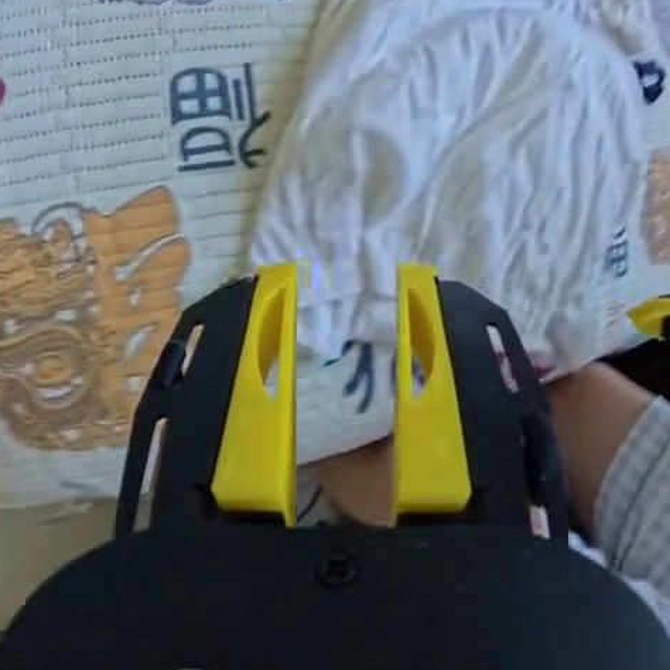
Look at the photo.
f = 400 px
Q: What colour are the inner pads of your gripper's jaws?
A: Bright yellow.
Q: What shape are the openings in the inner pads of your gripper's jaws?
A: Curved, like half ovals.
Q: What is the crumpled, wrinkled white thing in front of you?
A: It is a piece of white fabric, possibly a garment.
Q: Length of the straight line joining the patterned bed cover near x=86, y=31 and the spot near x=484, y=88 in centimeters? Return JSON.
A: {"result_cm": 27.1}
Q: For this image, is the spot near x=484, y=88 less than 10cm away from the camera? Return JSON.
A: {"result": false}
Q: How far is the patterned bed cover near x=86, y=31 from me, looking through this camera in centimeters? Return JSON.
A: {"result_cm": 15.6}
